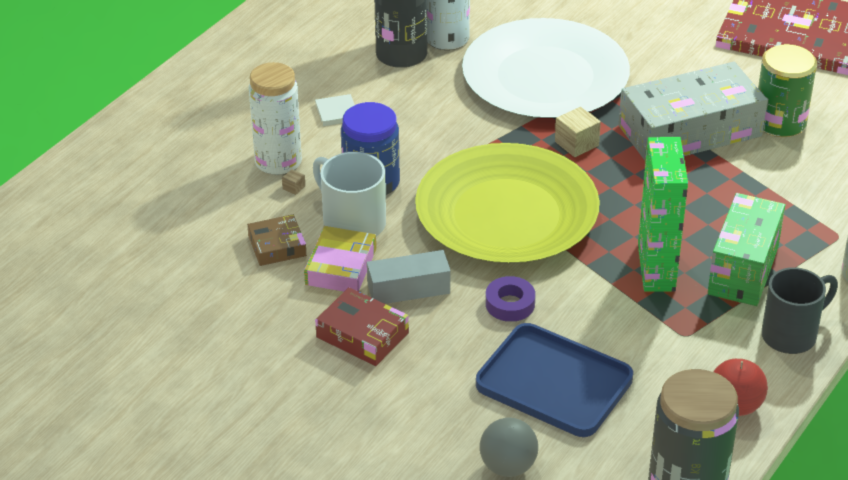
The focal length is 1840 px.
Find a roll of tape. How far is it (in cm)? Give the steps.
Pixel: (510, 308)
Endpoints: (485, 299), (534, 299)
Span in the image = 534 - 485 = 49 px
Physical span ≈ 6.1 cm
Depth = focal length · physical span / span in the image = 1840 · 6.1 / 49 = 229.1 cm
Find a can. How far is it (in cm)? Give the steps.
Pixel: (787, 89)
Endpoints: (777, 136), (792, 45)
Span in the image = √((792 - 777)² + (136 - 45)²) = 92 px
Physical span ≈ 12.7 cm
Depth = focal length · physical span / span in the image = 1840 · 12.7 / 92 = 254.0 cm
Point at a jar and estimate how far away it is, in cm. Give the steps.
Pixel: (694, 427)
Endpoints: (654, 422), (735, 431)
Span in the image = √((735 - 654)² + (431 - 422)²) = 81 px
Physical span ≈ 8.7 cm
Depth = focal length · physical span / span in the image = 1840 · 8.7 / 81 = 197.6 cm
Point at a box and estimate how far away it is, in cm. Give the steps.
Pixel: (746, 249)
Endpoints: (733, 299), (758, 198)
Span in the image = √((758 - 733)² + (299 - 198)²) = 104 px
Physical span ≈ 13.7 cm
Depth = focal length · physical span / span in the image = 1840 · 13.7 / 104 = 242.4 cm
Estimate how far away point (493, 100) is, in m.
2.590
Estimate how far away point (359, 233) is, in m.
2.367
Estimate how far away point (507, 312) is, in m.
2.272
